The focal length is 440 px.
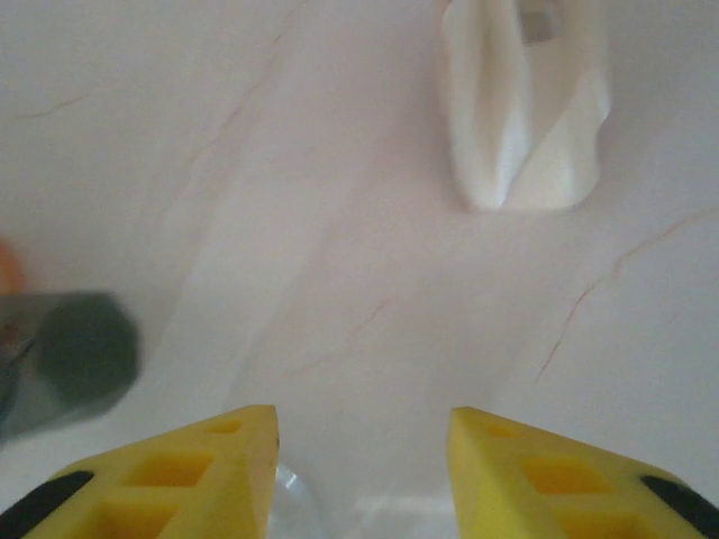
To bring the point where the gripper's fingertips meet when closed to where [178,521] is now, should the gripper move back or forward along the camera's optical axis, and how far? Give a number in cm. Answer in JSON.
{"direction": "back", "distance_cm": 4.0}

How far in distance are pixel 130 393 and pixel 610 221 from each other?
33.5 cm

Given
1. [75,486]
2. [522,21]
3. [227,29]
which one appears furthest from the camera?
[227,29]

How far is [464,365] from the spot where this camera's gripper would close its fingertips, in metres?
0.19

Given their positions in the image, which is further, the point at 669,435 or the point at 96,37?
the point at 96,37

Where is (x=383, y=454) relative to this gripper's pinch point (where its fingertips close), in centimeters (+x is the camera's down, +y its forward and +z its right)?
(8.3, 18.4, 1.5)

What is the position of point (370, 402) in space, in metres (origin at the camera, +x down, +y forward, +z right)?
(0.085, 0.281, 0.008)

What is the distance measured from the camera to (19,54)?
0.33 m

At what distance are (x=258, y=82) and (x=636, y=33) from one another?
0.24 m

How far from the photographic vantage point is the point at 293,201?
0.963 feet

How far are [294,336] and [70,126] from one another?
23.2 centimetres

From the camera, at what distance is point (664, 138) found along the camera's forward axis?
25.5 centimetres

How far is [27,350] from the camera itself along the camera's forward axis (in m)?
0.22

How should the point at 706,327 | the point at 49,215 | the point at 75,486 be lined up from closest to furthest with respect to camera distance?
the point at 75,486 < the point at 706,327 < the point at 49,215

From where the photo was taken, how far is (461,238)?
0.899ft

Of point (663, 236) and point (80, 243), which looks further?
point (80, 243)

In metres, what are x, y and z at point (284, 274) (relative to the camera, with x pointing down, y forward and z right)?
(0.003, 0.293, -0.048)

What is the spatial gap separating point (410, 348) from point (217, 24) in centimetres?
25.9

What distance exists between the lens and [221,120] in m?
0.30

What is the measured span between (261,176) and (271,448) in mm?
236

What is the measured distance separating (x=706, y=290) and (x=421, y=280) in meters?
0.16

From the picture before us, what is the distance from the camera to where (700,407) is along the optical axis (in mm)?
248

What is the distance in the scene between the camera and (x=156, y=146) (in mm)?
312

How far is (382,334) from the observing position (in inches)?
11.05

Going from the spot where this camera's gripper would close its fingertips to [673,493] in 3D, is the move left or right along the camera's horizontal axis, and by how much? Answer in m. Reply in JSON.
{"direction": "right", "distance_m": 0.042}

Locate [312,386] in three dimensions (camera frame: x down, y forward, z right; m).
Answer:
(0.076, 0.288, -0.029)

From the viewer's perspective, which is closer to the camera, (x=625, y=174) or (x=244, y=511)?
(x=244, y=511)
